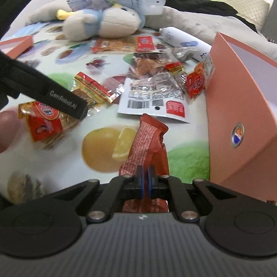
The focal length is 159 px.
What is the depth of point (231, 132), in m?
0.158
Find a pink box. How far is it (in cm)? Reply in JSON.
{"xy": [245, 119], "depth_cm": 13.2}
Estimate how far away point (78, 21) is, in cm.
31.6
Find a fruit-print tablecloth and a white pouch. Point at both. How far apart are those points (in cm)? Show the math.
Fruit-print tablecloth: at (100, 147), depth ≈ 18.8 cm
White pouch: at (154, 96), depth ≈ 25.8 cm
Gap in the image plane ≈ 10.4 cm
Depth gap = 25.8 − 18.8 = 7.0 cm
Distance = √(gap in the image plane² + depth gap²) = √(10.4² + 7.0²) = 12.5 cm
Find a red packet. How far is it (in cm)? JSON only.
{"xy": [149, 140], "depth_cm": 15.4}
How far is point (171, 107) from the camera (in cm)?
23.9
